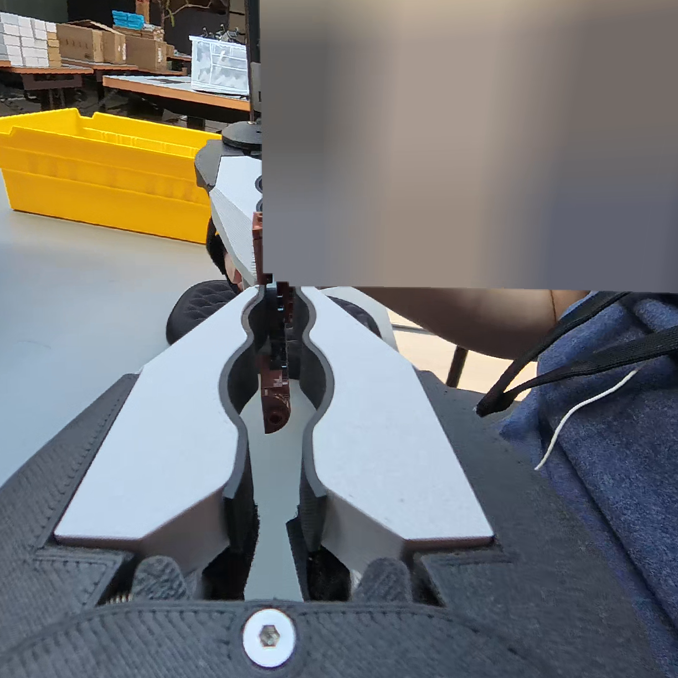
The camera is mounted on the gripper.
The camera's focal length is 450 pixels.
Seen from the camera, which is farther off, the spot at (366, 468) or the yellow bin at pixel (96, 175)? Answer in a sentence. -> Of the spot at (366, 468) and the yellow bin at pixel (96, 175), the one with the larger depth is the yellow bin at pixel (96, 175).
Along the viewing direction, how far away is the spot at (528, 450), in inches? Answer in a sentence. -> The z-distance from the camera to the spot at (528, 450) is 10.2 in.
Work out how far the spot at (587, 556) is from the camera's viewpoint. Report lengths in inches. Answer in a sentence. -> The spot at (587, 556) appears at a camera distance of 2.7 in.
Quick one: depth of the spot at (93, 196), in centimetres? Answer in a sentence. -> From the lens, the spot at (93, 196) is about 49.6 cm away.
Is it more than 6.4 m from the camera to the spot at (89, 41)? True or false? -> false
